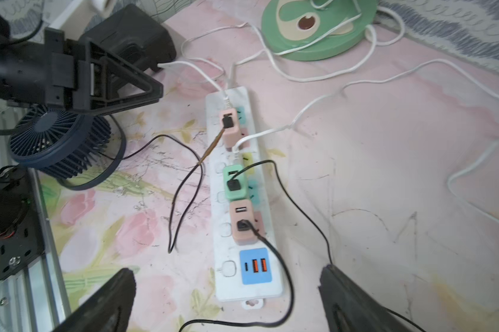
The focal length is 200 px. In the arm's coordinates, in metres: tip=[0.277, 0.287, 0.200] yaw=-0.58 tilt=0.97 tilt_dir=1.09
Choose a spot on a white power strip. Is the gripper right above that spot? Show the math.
White power strip: at (232, 289)
Where the gripper would land: (244, 281)
Error right in the picture ≈ -0.014 m
Error up in the picture ≈ -0.008 m
Picture right, in the arm's axes = (cos(yaw), sin(yaw)) = (cos(-0.58), sin(-0.58)) = (0.836, -0.548)
Picture up, in the arm's axes = (-sin(yaw), cos(yaw)) = (0.548, 0.836)
Move = error right · picture right + error up · picture up = -0.014 · (0.836, -0.548) + (-0.008) · (0.548, 0.836) = (-0.016, 0.001) m
New position = tip + move = (0.277, 0.287) + (-0.016, 0.001) = (0.261, 0.288) m
Length of the move = √((-0.016)² + 0.001²) = 0.016 m
Lined up (within 0.02 m)? 0.016 < 0.02, so yes
